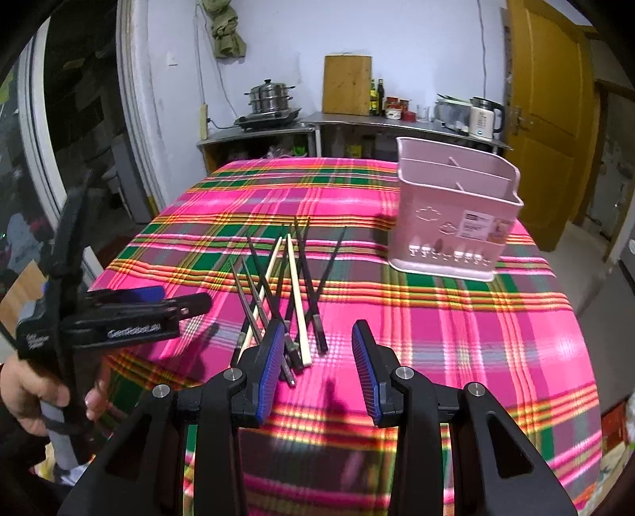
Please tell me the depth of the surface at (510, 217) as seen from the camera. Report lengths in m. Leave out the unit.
0.199

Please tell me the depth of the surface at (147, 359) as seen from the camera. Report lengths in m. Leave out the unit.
0.203

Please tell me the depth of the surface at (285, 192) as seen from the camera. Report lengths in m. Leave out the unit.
0.465

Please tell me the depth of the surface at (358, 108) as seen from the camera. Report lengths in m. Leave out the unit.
1.324

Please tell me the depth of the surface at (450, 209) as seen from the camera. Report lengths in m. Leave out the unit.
0.218

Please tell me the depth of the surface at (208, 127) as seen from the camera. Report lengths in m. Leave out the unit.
1.274

